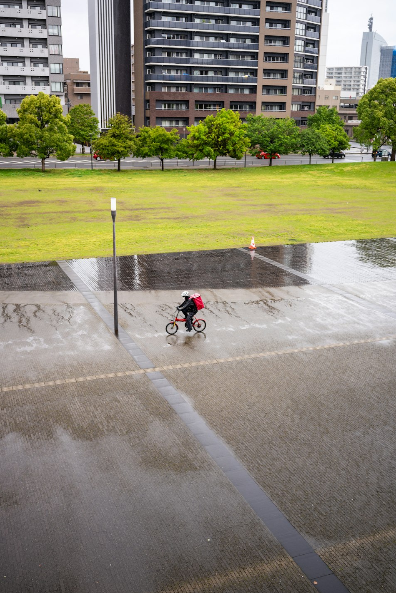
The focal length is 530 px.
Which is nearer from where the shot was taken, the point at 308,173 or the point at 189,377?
the point at 189,377

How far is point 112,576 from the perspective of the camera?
707cm

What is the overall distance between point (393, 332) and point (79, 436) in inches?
399

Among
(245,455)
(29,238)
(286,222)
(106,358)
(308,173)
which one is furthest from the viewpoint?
(308,173)

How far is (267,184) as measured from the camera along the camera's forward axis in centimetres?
5531

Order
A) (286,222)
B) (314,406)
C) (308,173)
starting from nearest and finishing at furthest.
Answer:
(314,406)
(286,222)
(308,173)

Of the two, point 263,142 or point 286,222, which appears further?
point 263,142

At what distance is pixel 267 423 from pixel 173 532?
3.76m

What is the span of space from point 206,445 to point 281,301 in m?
9.61

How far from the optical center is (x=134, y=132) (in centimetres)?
6587

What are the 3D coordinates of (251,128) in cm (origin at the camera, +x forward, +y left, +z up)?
(6893, -691, 2173)

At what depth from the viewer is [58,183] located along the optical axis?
174ft

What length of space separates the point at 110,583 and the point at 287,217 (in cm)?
3145

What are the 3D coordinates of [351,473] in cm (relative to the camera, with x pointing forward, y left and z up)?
(942, -273, -314)

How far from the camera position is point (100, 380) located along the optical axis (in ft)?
42.1

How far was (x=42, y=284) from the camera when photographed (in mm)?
20699

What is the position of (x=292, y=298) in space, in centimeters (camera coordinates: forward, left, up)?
(1948, -345, -6)

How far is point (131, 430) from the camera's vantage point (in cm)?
1066

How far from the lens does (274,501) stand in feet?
28.4

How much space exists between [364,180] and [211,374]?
169 feet

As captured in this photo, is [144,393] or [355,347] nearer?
[144,393]

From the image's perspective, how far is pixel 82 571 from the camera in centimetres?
713

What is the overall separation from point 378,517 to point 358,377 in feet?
17.0
